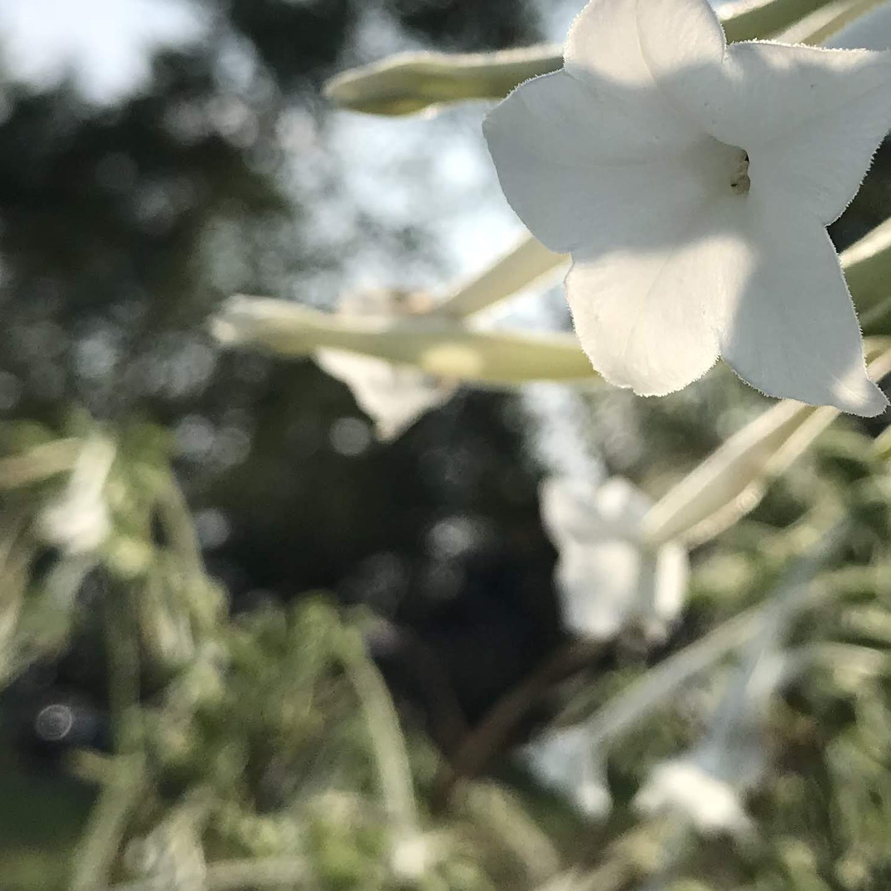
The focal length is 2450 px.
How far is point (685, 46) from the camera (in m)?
0.228
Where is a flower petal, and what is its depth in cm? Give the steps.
Position in the image: (602, 164)
Edge pixels: (482, 135), (721, 188)
Size in pixels = sqrt((721 - 482)**2 + (188 - 135)**2) = 245 px
Physical size ~ 2.4 cm
Distance from the camera = focal length * physical size / size in pixels = 2450 * 2.4 / 245 = 24.0 cm
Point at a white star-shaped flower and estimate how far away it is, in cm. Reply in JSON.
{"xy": [702, 191], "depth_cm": 24.7}
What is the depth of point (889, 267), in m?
0.264
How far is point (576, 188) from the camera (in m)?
0.237
